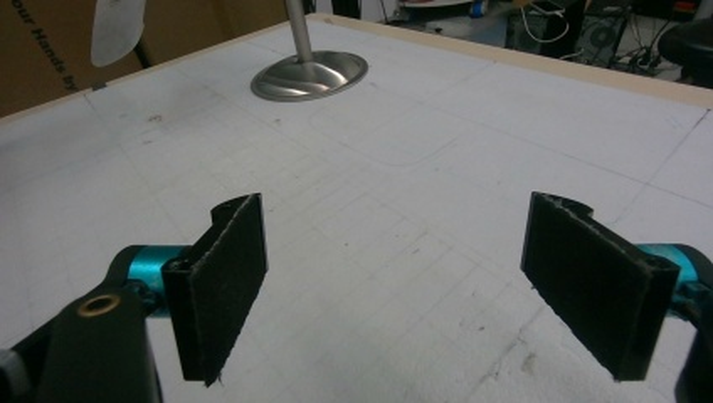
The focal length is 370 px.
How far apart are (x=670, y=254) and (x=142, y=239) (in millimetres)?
290

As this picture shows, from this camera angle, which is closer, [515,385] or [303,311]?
[515,385]

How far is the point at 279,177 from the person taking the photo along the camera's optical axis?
30.0 centimetres

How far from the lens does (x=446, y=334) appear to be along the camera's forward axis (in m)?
0.178

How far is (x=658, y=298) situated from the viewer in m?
0.064

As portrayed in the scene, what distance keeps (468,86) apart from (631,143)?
0.529 ft

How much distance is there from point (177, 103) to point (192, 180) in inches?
7.40

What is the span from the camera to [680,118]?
0.953 feet

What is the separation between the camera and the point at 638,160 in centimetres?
25.7

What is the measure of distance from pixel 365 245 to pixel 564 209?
15.2 cm

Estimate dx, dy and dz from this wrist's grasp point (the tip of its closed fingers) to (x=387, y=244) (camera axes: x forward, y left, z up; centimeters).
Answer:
(11.6, -1.1, -1.8)

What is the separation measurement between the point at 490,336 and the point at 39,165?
1.469ft

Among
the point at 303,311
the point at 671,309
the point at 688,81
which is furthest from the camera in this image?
the point at 688,81

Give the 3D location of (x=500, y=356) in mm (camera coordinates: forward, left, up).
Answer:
(166, -66, -71)

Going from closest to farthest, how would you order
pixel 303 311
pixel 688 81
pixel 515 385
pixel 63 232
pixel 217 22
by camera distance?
pixel 515 385 → pixel 303 311 → pixel 63 232 → pixel 688 81 → pixel 217 22

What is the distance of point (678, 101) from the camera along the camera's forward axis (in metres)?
0.310

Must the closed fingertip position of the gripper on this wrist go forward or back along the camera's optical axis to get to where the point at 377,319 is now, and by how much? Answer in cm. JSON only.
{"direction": "forward", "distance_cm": 7.7}

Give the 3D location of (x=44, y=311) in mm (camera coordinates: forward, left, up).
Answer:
(223, 191, -67)

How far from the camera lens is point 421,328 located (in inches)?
7.17

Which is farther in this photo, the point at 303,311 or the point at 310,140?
the point at 310,140

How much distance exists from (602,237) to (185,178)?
314 mm

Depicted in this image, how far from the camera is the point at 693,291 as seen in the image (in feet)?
0.218

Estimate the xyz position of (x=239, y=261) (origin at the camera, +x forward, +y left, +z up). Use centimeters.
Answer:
(8.6, 2.7, -1.4)

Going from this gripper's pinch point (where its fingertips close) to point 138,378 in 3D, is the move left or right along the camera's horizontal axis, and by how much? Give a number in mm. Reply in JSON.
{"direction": "left", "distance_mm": 36}

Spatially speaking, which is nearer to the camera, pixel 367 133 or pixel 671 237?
pixel 671 237

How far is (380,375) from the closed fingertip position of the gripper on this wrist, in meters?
0.090

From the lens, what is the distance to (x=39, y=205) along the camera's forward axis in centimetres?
31.4
